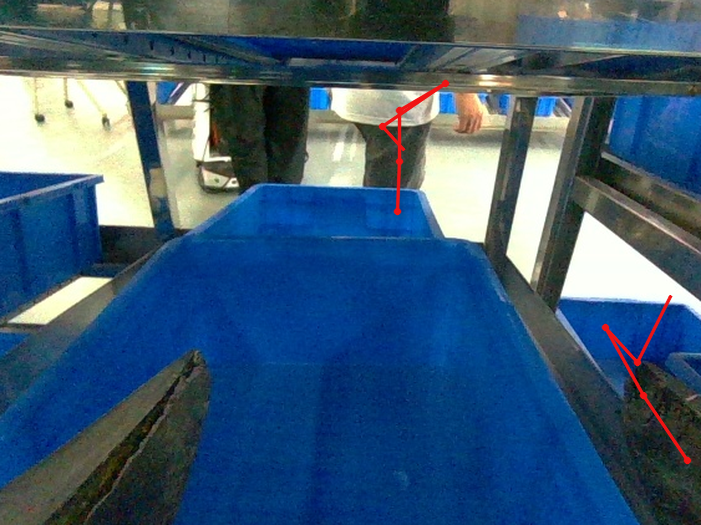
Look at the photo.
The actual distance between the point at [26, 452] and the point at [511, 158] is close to 85.6 centimetres.
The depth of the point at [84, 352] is 35.1 centimetres.
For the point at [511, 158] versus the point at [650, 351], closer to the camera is the point at [511, 158].
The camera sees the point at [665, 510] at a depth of 8.4 centimetres.
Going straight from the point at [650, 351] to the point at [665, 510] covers 124.2 centimetres.
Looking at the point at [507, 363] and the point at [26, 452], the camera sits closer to the point at [26, 452].
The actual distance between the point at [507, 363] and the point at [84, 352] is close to 30.8 centimetres.
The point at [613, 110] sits 81.5 centimetres from the camera.
